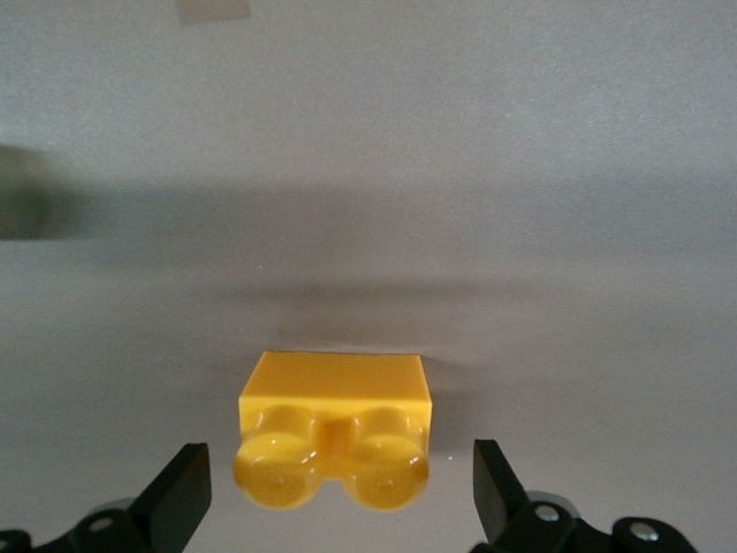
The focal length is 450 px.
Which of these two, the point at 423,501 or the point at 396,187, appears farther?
the point at 423,501

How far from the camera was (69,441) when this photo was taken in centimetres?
18.4

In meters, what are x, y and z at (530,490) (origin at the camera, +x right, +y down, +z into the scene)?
(0.069, 0.091, 0.193)

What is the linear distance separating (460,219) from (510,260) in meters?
0.025

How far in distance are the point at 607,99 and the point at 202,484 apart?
0.619ft

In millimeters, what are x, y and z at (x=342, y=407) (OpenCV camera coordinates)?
(-10, 42, 149)

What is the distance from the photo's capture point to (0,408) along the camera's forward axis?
0.588 feet

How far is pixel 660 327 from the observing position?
0.177 meters

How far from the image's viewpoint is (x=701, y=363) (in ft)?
0.597

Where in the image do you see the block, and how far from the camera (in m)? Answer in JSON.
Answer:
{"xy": [335, 403], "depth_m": 0.149}

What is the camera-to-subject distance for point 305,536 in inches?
7.86

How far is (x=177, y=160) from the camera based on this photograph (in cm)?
15.6

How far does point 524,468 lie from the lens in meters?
0.193

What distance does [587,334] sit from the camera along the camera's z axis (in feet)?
0.581

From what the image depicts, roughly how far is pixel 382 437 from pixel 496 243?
0.081 metres

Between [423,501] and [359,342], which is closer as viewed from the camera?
[359,342]

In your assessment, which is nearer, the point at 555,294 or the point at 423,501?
the point at 555,294

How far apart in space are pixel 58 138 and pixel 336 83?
0.098 meters
